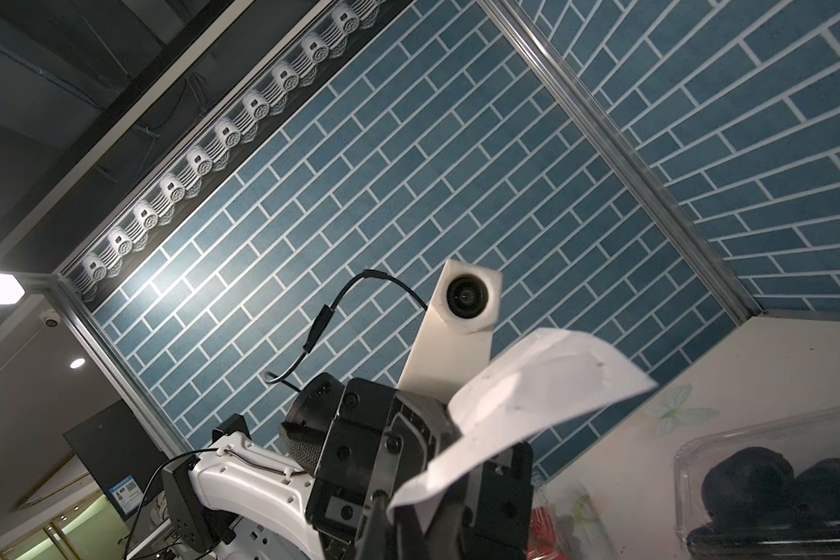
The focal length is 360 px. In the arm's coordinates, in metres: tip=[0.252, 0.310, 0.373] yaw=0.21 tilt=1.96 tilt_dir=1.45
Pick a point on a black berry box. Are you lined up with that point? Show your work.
Black berry box: pixel (781, 499)
Where the gripper would land if lowered straight down: below the picture
Offset right in the picture ≈ 0.213 m
Offset up in the picture ≈ 0.227 m
Picture right, in the arm's axes = (cos(yaw), sin(yaw)) = (cos(0.21), sin(0.21)) = (0.978, 0.208)
Picture up, in the arm's axes = (-sin(yaw), cos(yaw)) = (-0.208, 0.978)
Move = offset right × picture right + offset up × picture up = 0.213 × (0.978, 0.208) + 0.227 × (-0.208, 0.978) = (0.161, 0.266) m
New position = tip + move = (0.252, 0.310) + (0.161, 0.266) = (0.413, 0.576) m
Distance to move = √(0.161² + 0.266²) = 0.311 m
Lined up (within 0.02 m)? 0.311 ≥ 0.02, so no
